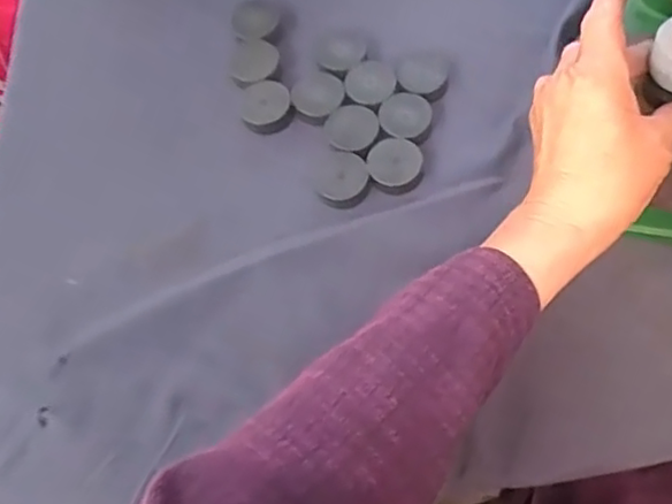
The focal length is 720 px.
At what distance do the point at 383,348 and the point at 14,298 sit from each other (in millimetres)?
241

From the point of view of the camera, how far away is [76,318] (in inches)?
17.32

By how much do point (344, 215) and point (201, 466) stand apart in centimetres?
18.7

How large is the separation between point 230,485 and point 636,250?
264mm

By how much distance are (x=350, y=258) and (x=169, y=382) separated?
4.71 inches

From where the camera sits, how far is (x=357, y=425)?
29.9cm

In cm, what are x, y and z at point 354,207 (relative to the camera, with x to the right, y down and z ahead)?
(1.5, -2.6, 43.9)

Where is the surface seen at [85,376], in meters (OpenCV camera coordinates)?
(-0.132, 0.069, 0.425)

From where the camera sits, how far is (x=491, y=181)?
0.44m

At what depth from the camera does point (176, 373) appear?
0.41 m

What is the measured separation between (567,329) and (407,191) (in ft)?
0.42

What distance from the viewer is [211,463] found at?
29.4 centimetres

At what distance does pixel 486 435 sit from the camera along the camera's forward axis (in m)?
0.37

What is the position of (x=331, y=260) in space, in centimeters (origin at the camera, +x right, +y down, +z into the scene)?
(0.1, 0.6, 42.8)

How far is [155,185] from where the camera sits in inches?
18.56

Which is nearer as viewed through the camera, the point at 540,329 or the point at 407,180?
the point at 540,329

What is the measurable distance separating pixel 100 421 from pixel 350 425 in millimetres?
172

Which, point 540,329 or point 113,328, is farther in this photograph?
point 113,328

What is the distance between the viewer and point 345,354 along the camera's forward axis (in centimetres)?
31.9

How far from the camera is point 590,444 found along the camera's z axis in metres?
0.36
